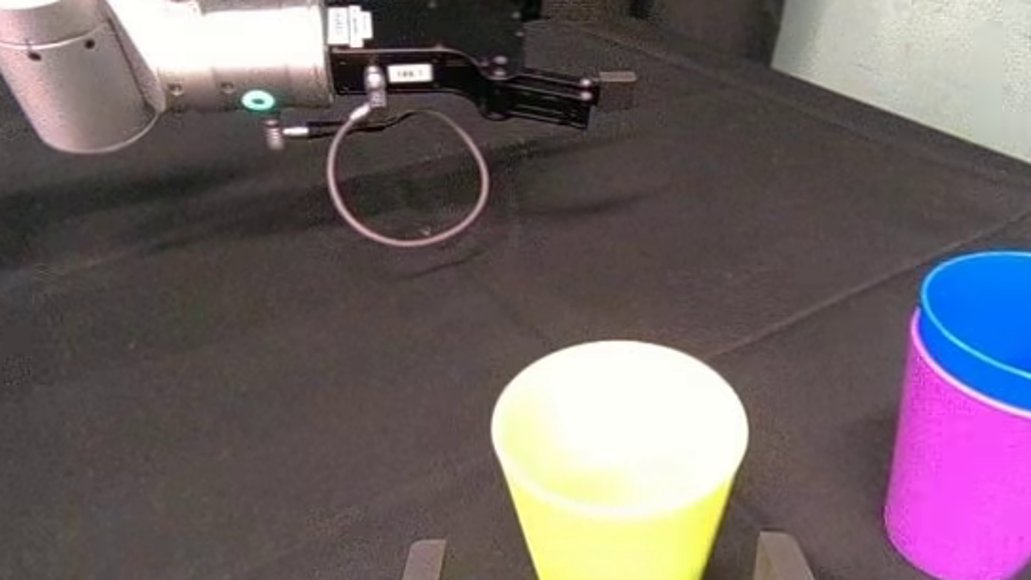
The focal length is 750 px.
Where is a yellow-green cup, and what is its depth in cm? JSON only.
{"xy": [620, 438], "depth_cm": 21.5}
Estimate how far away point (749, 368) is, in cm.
32.9
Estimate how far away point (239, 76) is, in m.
0.34
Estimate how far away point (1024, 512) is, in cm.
20.5
